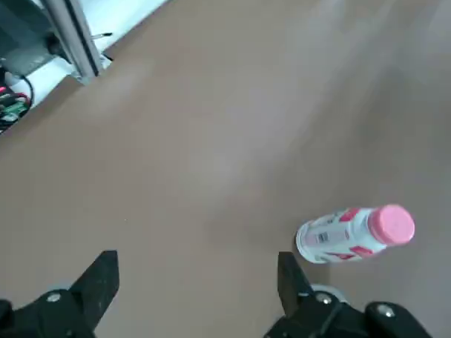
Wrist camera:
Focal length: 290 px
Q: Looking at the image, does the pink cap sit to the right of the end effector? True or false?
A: true
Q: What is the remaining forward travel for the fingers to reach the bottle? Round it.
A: about 17cm
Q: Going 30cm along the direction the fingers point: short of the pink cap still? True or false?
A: false
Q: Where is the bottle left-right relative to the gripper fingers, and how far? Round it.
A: right by 16cm
